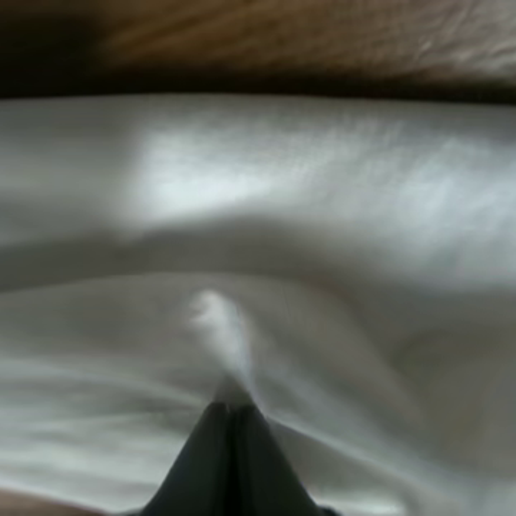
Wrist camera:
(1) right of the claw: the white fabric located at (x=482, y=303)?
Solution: yes
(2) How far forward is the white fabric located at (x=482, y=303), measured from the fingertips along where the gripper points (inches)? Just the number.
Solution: 0.9
